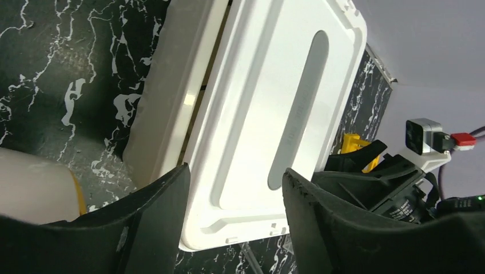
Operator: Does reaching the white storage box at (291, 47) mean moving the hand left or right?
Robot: Hmm, right.
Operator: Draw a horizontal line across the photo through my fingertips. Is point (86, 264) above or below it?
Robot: Point (86, 264) appears below the fingertips in the photo.
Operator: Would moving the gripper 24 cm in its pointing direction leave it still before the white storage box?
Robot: No
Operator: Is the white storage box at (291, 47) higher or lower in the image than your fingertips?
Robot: In the image, the white storage box at (291, 47) appears higher than the fingertips.
